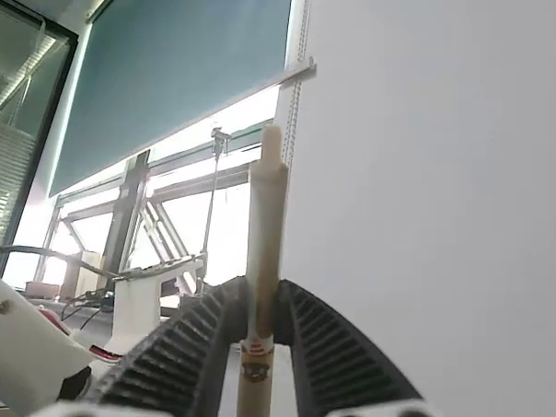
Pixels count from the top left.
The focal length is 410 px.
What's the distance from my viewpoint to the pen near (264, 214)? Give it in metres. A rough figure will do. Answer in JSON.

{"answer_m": 0.12}

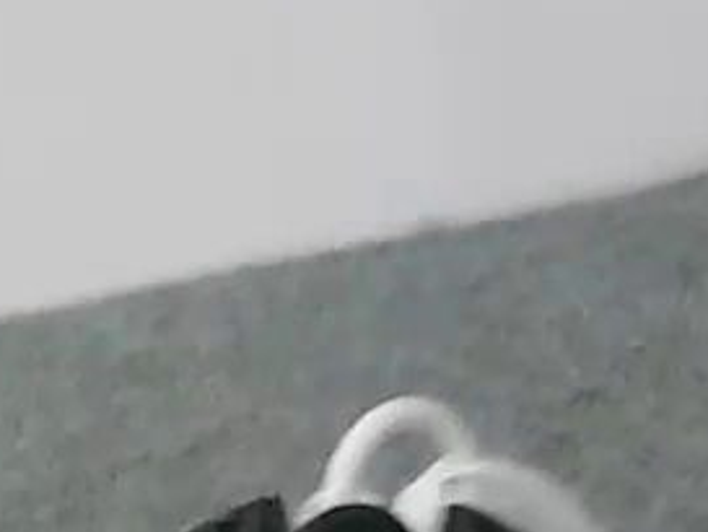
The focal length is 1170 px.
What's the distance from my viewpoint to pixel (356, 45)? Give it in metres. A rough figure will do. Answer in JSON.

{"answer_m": 0.43}

